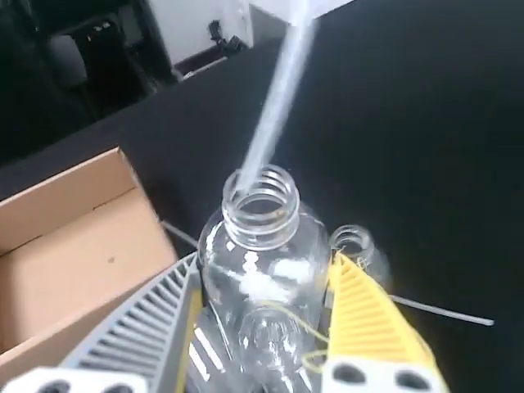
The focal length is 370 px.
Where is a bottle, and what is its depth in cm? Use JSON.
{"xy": [264, 250], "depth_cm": 10.5}
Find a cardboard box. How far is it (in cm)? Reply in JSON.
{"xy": [83, 237], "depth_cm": 36.4}
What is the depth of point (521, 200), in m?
0.304
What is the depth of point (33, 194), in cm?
33.5
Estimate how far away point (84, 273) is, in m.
0.341
